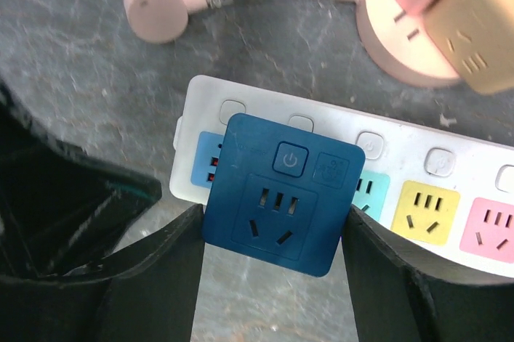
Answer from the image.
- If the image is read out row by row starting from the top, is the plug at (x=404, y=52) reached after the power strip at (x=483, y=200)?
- no
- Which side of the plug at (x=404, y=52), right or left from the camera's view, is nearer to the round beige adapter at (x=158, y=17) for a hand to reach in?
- left
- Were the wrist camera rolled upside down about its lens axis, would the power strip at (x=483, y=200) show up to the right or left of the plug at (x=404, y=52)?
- left
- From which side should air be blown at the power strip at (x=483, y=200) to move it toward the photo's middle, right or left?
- right
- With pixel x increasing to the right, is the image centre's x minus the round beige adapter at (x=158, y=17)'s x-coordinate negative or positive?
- positive
